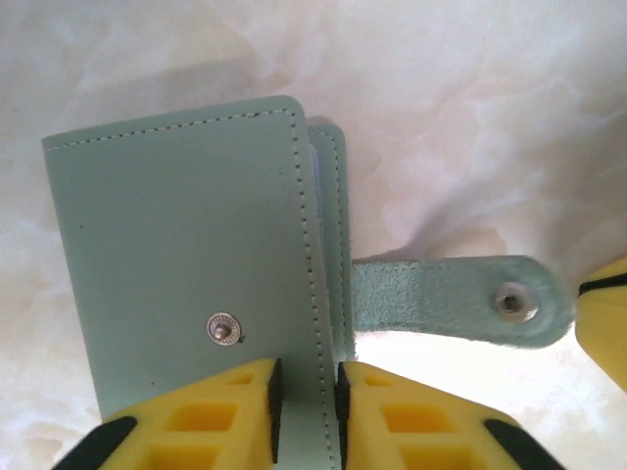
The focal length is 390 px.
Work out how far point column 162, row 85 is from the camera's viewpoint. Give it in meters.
0.109 m

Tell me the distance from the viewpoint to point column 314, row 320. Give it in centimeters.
9.0 cm

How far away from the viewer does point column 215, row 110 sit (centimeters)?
8.4 cm

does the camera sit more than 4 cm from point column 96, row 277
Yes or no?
yes

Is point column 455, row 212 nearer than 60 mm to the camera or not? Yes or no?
no

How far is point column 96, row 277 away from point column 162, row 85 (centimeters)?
5.6 cm

